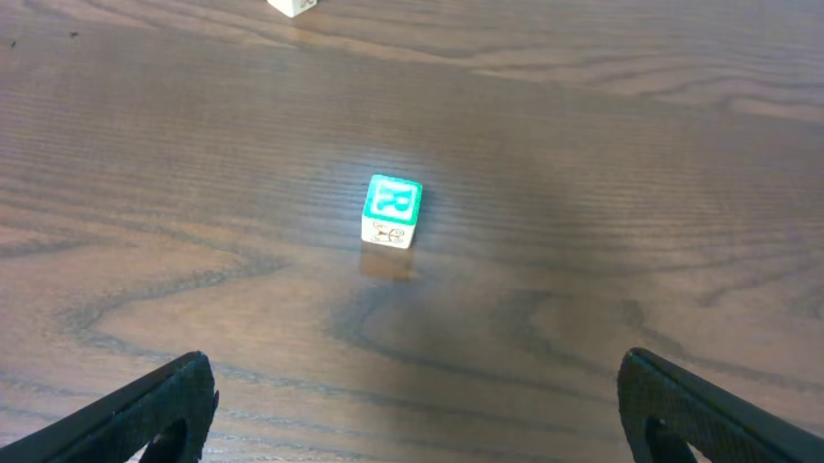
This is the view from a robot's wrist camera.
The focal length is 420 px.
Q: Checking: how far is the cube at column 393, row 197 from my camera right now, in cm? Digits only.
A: 24
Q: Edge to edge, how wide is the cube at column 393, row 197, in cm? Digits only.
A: 3
